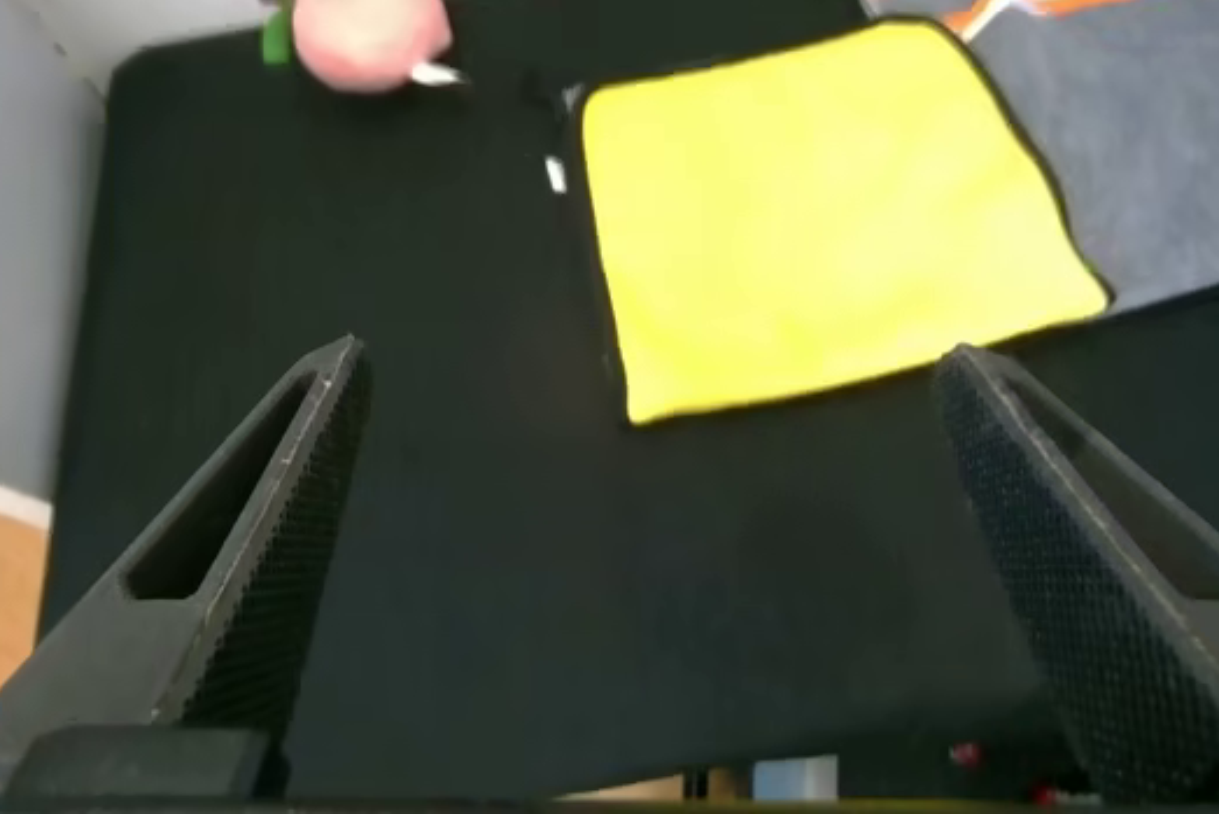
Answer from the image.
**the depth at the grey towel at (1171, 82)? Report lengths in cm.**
51.5 centimeters

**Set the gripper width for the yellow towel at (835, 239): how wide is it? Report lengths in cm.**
28.7 centimeters

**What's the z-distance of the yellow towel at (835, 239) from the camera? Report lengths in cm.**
48.5 centimeters

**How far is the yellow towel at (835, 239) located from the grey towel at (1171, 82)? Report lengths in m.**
0.271 meters

